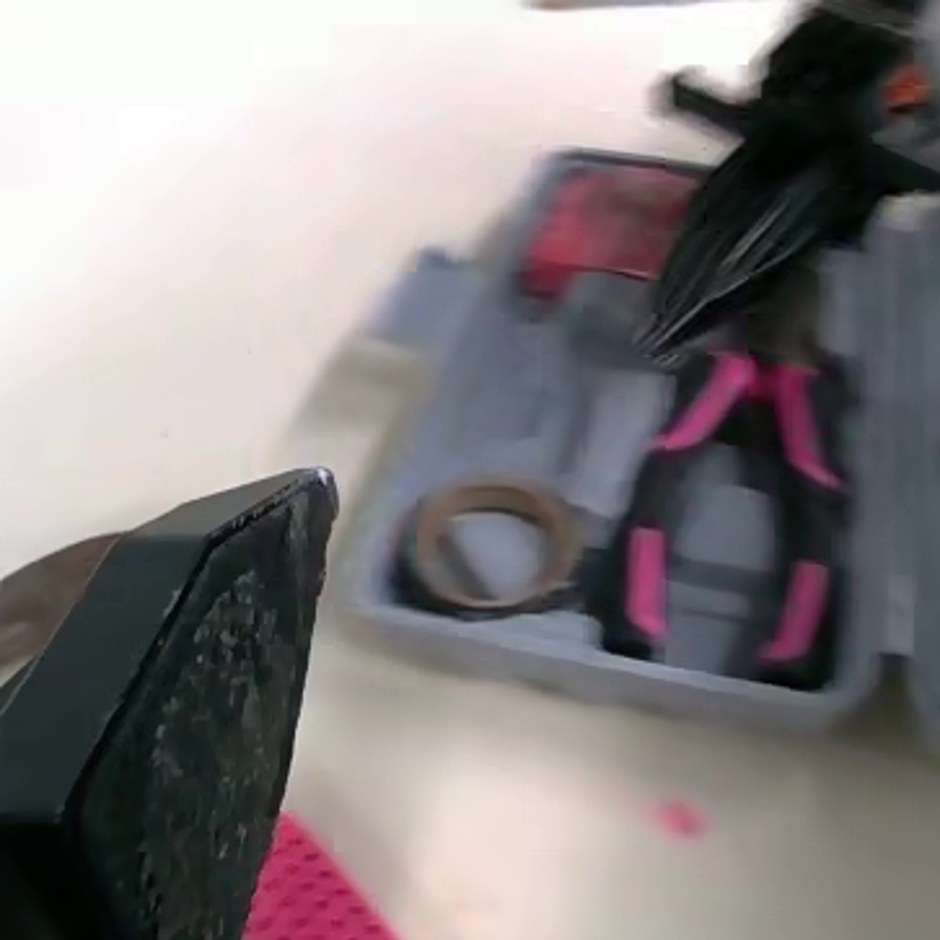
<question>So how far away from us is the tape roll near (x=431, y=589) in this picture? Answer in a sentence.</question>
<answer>Relative to the camera, the tape roll near (x=431, y=589) sits at a depth of 24.1 cm.</answer>
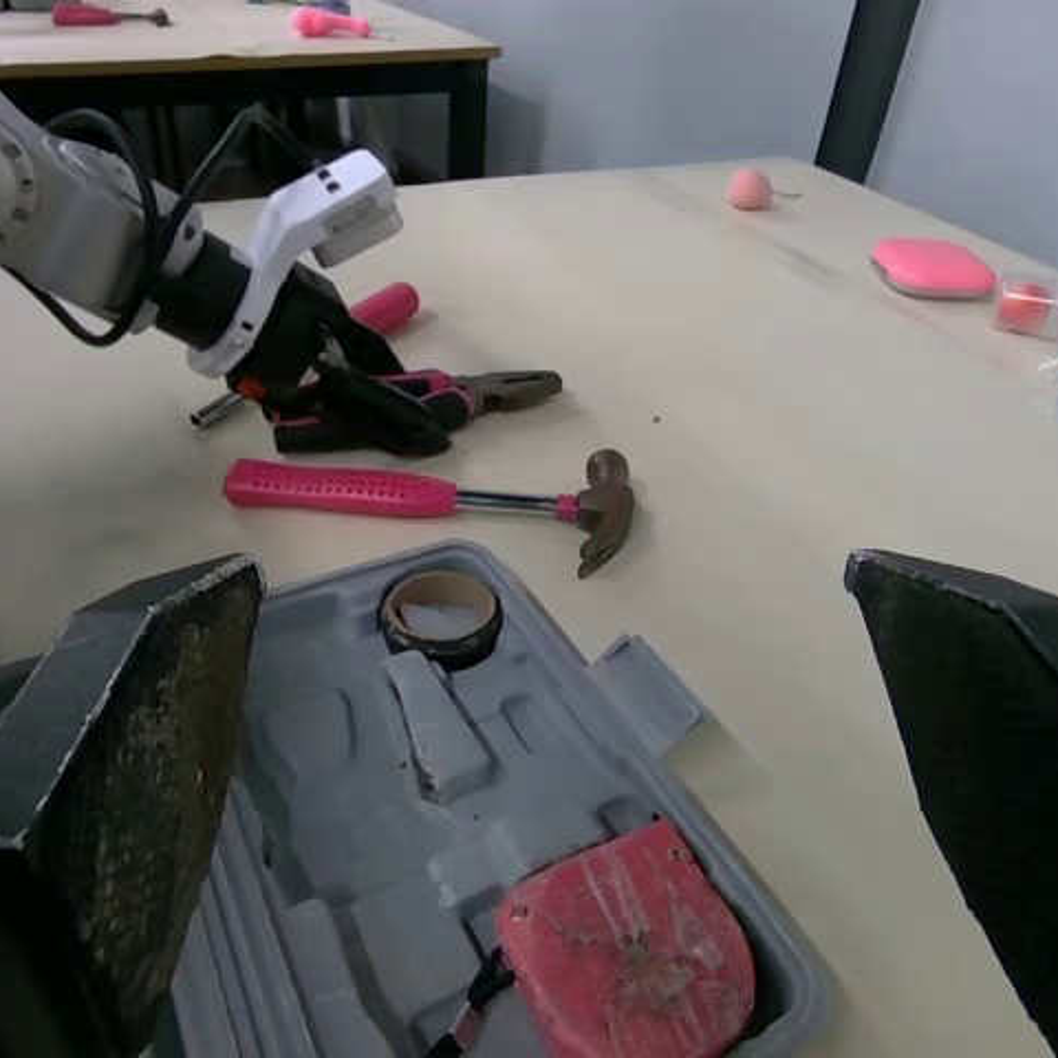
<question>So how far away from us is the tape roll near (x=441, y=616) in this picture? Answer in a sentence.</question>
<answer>Relative to the camera, the tape roll near (x=441, y=616) sits at a depth of 31.6 cm.</answer>
